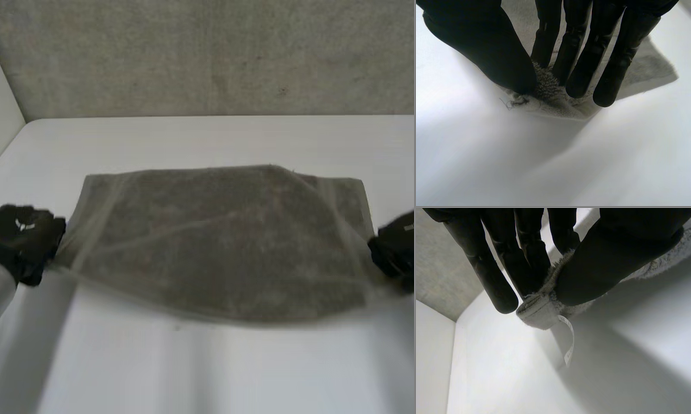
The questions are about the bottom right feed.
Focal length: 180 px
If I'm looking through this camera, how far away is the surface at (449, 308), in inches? I'd say 27.4 inches.
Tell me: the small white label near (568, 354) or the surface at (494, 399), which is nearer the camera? The small white label near (568, 354) is closer.
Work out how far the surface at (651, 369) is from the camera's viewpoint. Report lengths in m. It's about 0.166 meters away.
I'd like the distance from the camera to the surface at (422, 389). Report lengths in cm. 37.7 centimeters or so.
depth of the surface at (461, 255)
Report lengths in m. Somewhere near 0.639 meters.
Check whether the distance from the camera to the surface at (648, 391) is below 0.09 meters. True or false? False
